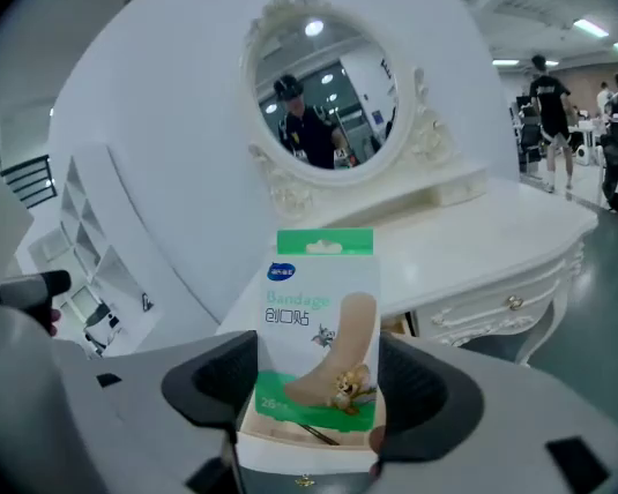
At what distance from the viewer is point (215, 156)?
63.8 cm

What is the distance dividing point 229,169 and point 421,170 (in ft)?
2.400

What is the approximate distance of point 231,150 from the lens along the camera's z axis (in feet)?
2.023

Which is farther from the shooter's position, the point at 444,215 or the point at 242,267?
the point at 242,267

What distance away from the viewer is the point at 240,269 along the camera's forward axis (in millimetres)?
908

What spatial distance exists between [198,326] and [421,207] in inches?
56.02

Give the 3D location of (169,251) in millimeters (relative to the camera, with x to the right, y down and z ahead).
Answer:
(-893, 26, 953)

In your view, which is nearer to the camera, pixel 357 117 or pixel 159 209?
pixel 357 117

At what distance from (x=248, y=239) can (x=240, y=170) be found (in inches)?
12.43

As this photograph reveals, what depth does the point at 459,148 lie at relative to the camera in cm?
43.8

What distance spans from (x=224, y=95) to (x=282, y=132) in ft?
0.947

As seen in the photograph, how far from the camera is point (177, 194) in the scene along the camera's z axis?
75.7 cm

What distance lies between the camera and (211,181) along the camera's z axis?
69.7cm

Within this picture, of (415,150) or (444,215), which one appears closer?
(444,215)

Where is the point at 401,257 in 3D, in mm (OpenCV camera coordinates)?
(221, 26, 386)

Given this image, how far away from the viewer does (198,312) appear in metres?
1.068

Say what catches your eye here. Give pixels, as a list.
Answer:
- bandage box (319,331)
- worktop (486,227)

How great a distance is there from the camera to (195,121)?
0.573 meters
